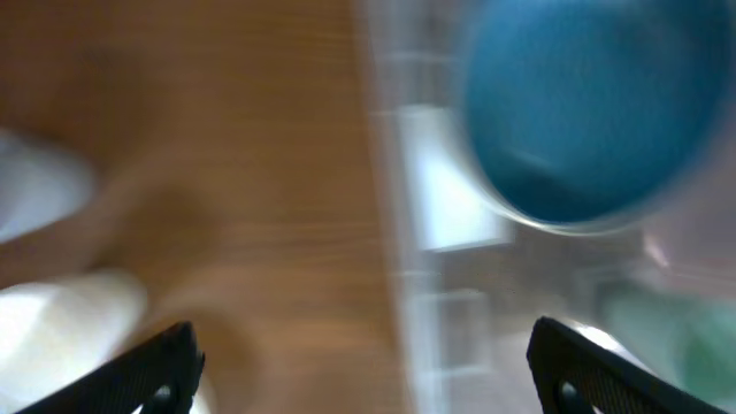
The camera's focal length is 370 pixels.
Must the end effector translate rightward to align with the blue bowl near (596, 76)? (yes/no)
yes
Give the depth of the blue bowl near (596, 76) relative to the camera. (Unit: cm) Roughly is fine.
~29 centimeters
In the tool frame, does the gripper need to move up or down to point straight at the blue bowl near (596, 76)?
up
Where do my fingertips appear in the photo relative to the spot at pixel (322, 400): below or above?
above
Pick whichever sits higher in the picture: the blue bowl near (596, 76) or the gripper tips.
the blue bowl near (596, 76)
